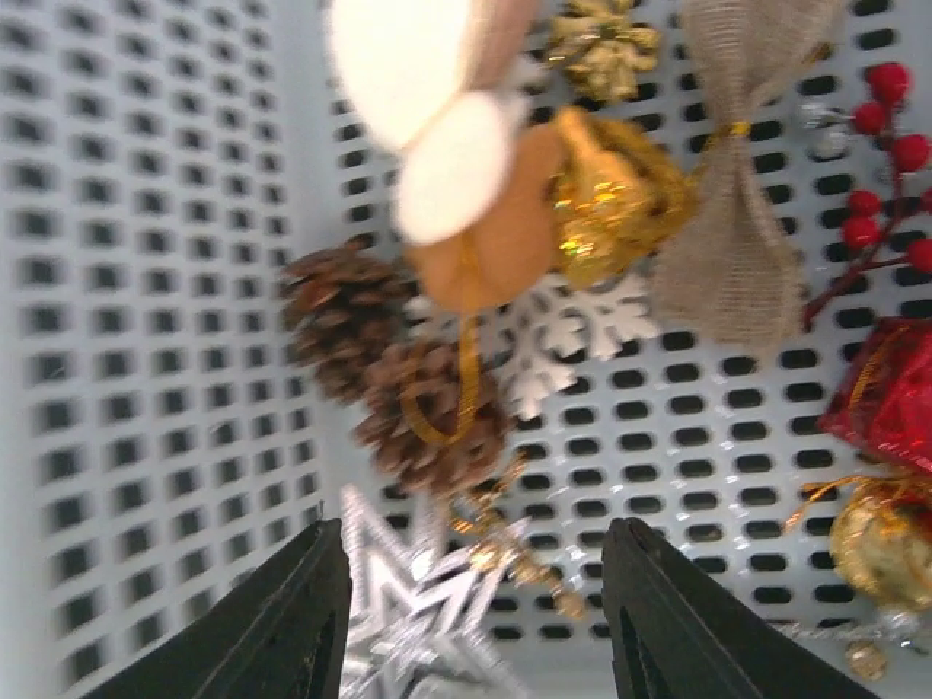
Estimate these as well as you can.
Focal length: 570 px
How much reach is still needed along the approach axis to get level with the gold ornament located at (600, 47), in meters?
0.121
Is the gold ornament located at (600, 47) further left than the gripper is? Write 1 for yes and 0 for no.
0
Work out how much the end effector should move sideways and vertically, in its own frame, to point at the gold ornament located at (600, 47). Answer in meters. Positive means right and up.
0.037, 0.080
